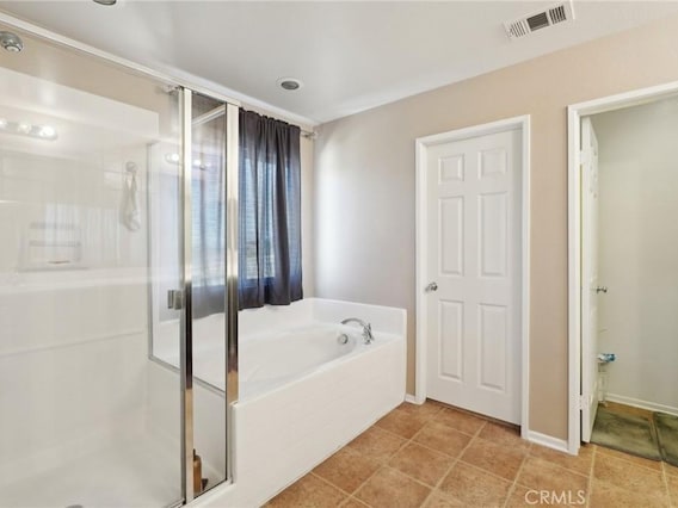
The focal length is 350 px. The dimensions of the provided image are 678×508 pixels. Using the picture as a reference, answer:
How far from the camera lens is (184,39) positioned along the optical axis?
2004mm

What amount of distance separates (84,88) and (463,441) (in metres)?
3.07

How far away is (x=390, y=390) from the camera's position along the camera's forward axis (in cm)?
260

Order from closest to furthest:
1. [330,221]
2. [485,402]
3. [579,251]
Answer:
1. [579,251]
2. [485,402]
3. [330,221]

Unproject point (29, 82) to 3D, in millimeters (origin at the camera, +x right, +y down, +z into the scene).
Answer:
(-1605, -888, 1815)

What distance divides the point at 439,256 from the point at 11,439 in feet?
9.07

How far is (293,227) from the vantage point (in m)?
3.09

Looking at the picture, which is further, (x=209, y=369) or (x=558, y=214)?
(x=558, y=214)

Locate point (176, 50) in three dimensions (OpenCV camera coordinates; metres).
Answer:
(-0.98, -1.23, 2.11)

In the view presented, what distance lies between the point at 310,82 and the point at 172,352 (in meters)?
2.01

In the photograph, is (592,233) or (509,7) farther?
(592,233)

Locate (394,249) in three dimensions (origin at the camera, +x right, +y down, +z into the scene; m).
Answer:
(0.46, -0.03, 2.83)

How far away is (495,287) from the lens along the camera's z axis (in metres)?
2.42

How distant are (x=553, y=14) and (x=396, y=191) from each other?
1.42 metres

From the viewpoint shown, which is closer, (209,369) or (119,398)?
(209,369)

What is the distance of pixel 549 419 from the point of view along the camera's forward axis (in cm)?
214

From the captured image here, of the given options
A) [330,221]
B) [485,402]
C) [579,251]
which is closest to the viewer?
[579,251]

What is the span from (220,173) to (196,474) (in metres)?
1.41

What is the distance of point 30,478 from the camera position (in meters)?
1.78

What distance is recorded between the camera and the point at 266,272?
2892 millimetres

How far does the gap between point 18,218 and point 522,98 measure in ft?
9.77

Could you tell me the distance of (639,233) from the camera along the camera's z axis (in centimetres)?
259

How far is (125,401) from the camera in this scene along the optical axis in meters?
2.11
